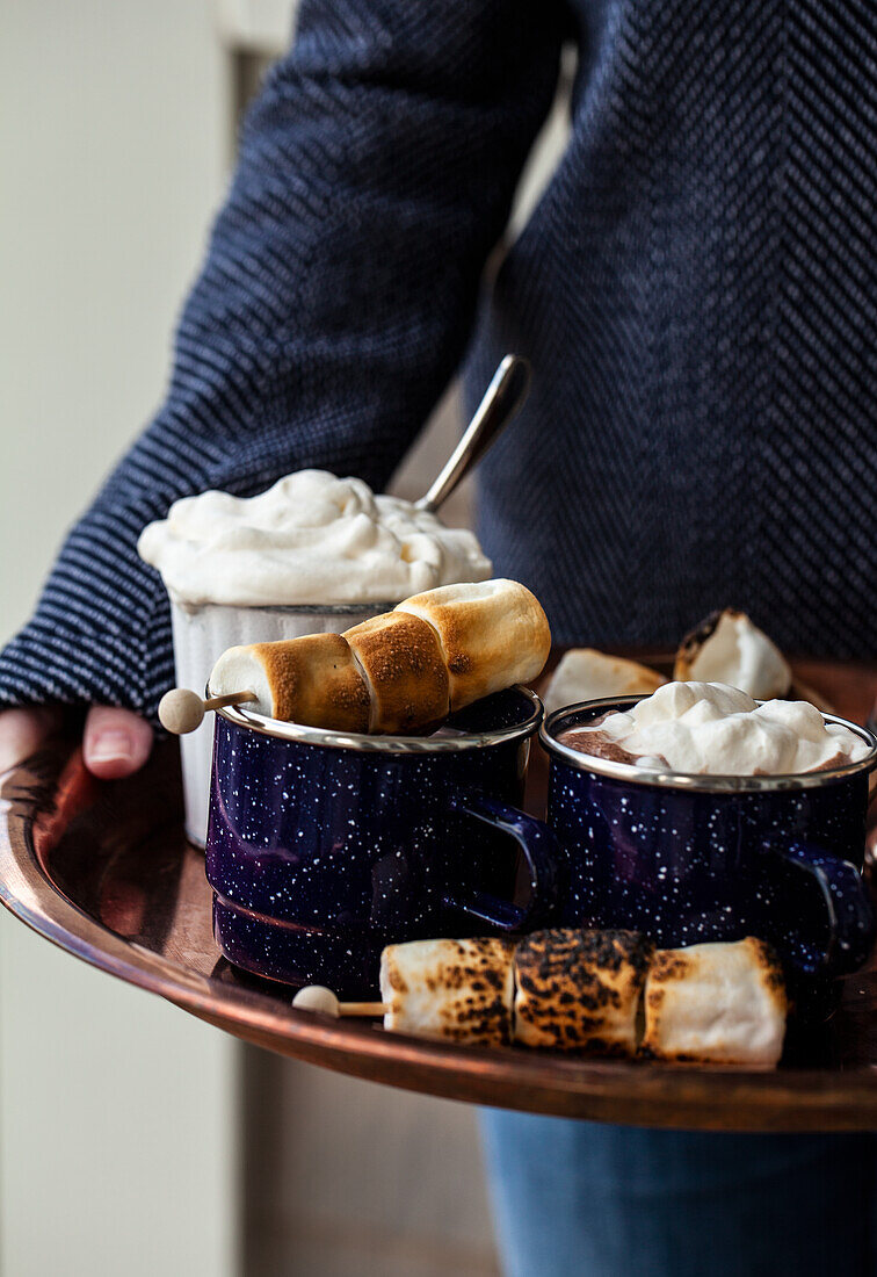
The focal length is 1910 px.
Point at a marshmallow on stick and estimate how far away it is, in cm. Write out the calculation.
Position in the image: (396, 661)
Edges: (169, 726), (545, 629)
Apparent size = √((545 − 169)² + (726 − 629)²) = 388 px
Actual size ≈ 10.3 cm
Depth = focal length × actual size / apparent size = 1910 × 10.3 / 388 = 50.7 cm
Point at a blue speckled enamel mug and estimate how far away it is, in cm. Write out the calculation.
Position in the image: (369, 841)
Edges: (208, 877), (517, 807)
Apparent size = √((517 − 208)² + (877 − 807)²) = 317 px
Actual size ≈ 8.3 cm
Depth = focal length × actual size / apparent size = 1910 × 8.3 / 317 = 50.0 cm
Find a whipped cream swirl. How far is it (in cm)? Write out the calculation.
Position in the image: (306, 547)
Edges: (138, 545), (480, 547)
Apparent size = √((480 − 138)² + (547 − 545)²) = 342 px
Actual size ≈ 10.4 cm
Depth = focal length × actual size / apparent size = 1910 × 10.4 / 342 = 58.1 cm
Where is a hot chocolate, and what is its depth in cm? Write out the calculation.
Position in the image: (716, 736)
Edges: (560, 733), (867, 745)
Apparent size = √((867 − 560)² + (745 − 733)²) = 307 px
Actual size ≈ 8.1 cm
Depth = focal length × actual size / apparent size = 1910 × 8.1 / 307 = 50.4 cm
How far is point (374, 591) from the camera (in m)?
0.564
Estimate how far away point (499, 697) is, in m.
0.536
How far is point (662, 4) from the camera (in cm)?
76.0
